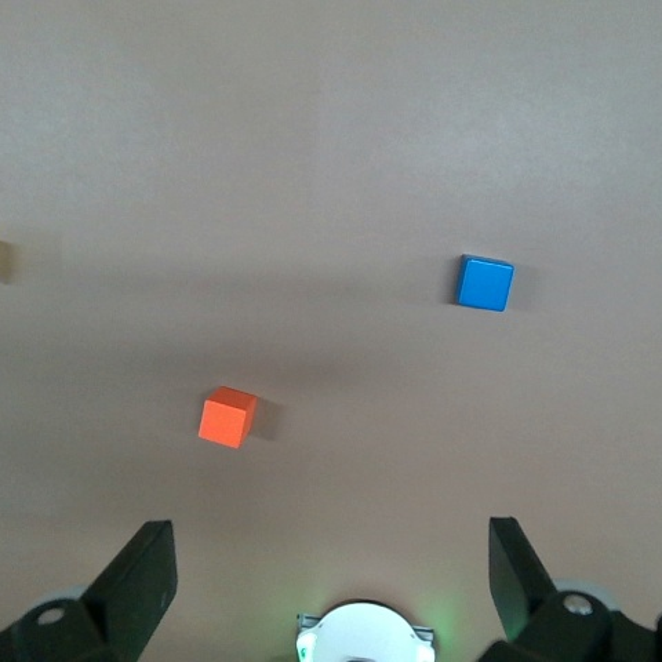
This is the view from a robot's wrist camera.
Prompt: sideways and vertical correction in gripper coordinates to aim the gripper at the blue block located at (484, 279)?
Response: right 13.7 cm, up 7.0 cm

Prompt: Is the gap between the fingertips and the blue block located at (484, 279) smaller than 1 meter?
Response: yes

